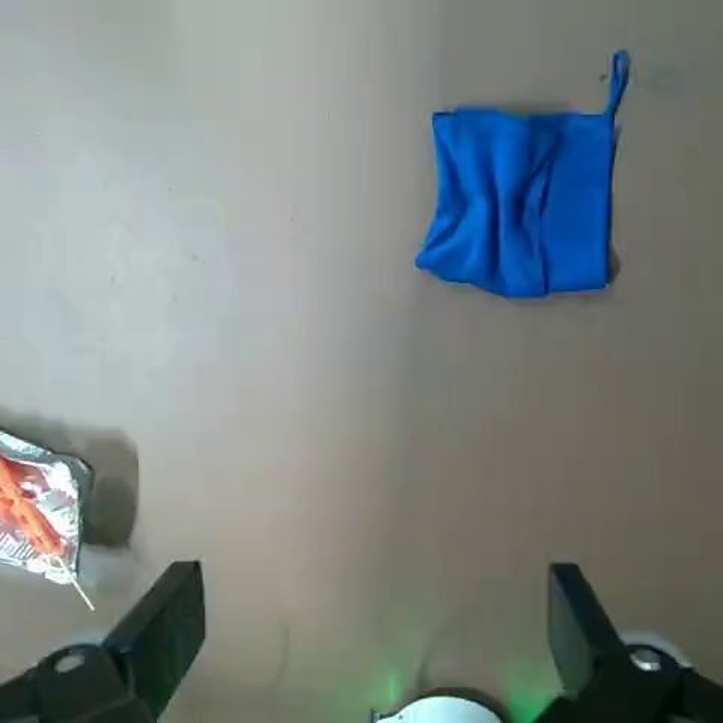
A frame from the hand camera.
Input: Looking at the image, is the blue cloth seen at [521, 222] situated on the gripper's left or right?
Output: right
Input: Would a 0.2 m advance of the TCP along its approach vector fall short of the blue cloth seen at [521, 222]?
Output: yes
Input: In the gripper's frame of reference, is the blue cloth seen at [521, 222] up or down from the jaws' axis, and how much?
Output: up by 0.135 m
